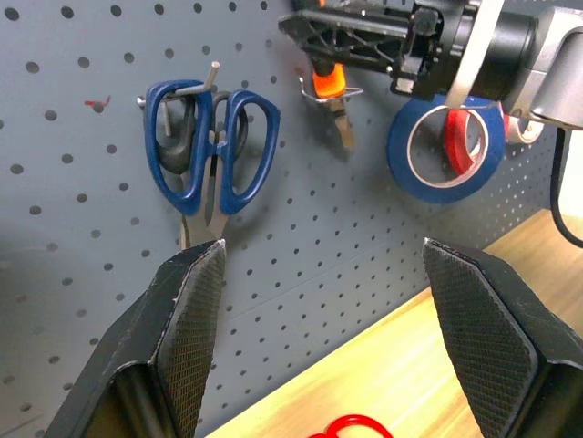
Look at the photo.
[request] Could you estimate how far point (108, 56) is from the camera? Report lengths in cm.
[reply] roughly 21.3cm
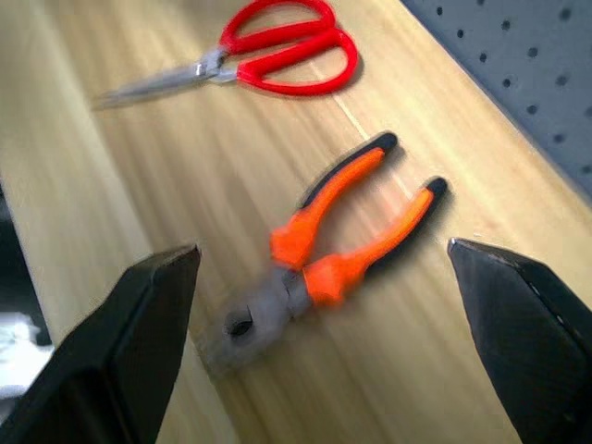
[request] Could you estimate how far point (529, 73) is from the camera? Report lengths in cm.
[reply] roughly 23.1cm
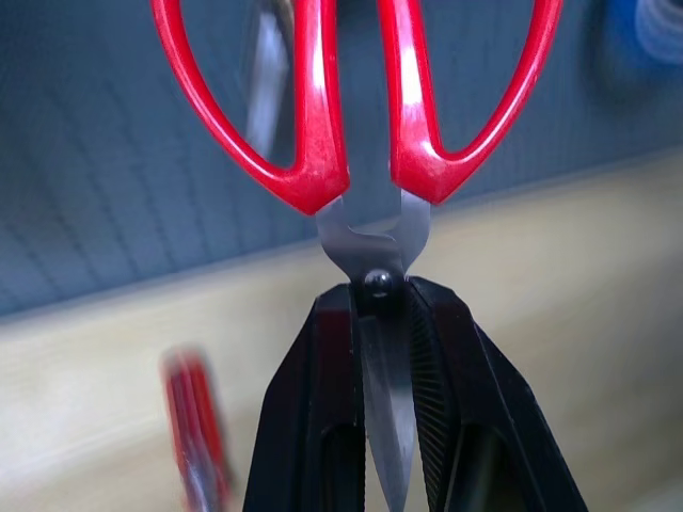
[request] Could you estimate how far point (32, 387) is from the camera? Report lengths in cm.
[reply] roughly 25.1cm
